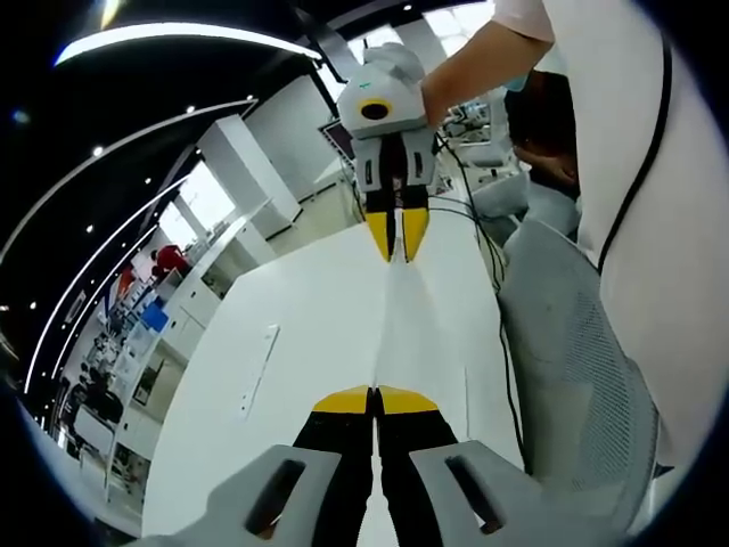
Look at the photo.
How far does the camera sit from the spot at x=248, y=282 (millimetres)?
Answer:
1085 mm
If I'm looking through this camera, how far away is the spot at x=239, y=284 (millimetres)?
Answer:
1133 mm
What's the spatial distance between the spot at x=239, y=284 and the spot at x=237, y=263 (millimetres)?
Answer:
2132 mm
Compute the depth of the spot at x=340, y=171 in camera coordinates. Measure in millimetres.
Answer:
2133 mm
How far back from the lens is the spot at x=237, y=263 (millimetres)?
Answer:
2933 mm
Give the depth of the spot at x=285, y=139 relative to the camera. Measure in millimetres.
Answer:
4177 mm
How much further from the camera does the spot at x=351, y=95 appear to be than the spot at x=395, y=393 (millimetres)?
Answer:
61 mm
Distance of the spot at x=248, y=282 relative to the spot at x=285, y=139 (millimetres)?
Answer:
4322 mm
